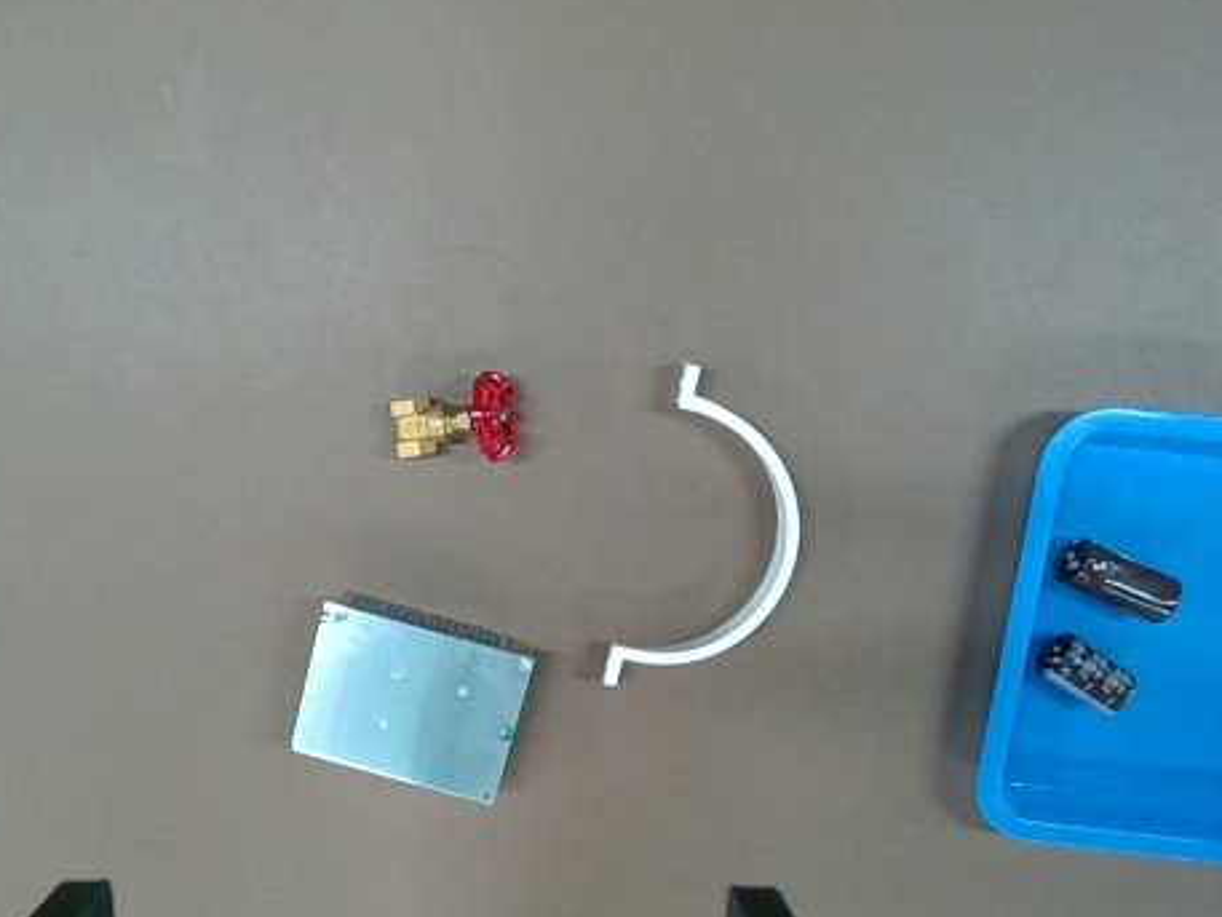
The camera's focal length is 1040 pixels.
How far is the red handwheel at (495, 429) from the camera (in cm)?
58.3
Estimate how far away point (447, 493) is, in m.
0.640
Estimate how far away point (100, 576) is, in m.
0.665
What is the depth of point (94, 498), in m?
0.655
